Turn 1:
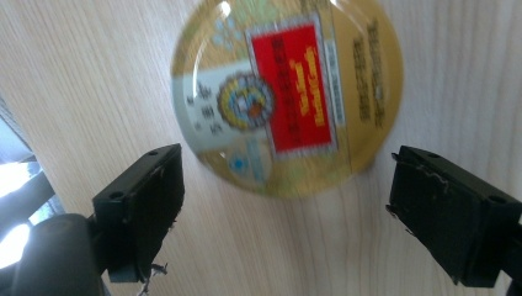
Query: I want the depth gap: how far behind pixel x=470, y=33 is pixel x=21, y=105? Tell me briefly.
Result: by 2.0 cm
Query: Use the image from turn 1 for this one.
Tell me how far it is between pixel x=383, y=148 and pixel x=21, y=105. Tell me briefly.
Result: They're about 15.3 cm apart.
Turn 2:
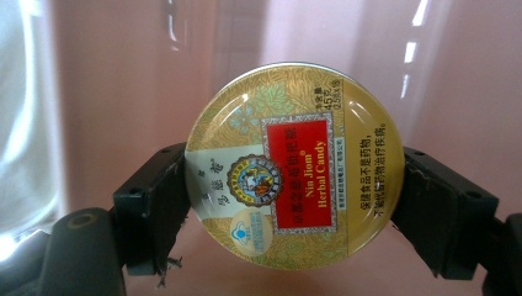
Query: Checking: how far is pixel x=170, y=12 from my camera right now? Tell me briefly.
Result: Looks like 17.6 cm.
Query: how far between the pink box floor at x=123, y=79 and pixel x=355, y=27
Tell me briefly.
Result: Estimated: 16.2 cm.
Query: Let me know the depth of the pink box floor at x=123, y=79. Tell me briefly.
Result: The depth is 19.1 cm.
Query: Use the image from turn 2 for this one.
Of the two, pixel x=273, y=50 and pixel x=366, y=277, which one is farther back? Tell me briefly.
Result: Pixel x=366, y=277, I'd say.
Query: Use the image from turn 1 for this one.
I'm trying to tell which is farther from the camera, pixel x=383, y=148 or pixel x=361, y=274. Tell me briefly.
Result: I think pixel x=361, y=274.
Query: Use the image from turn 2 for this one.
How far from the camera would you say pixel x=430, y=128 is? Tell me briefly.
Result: It's about 18.1 cm away.
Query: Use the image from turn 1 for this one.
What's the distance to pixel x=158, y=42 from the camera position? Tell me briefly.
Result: Looks like 10.0 cm.
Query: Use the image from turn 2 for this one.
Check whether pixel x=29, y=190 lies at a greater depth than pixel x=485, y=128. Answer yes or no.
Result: Yes.
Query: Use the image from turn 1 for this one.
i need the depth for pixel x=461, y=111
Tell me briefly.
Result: The depth is 10.2 cm.
